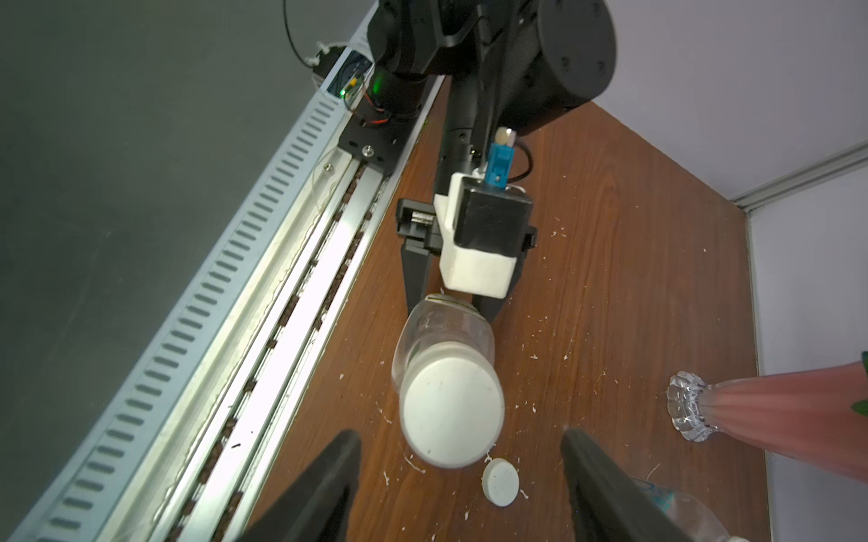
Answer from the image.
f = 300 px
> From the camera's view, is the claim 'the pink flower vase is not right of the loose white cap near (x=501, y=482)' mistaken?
yes
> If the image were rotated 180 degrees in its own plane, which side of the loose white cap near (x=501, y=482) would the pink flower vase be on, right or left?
left
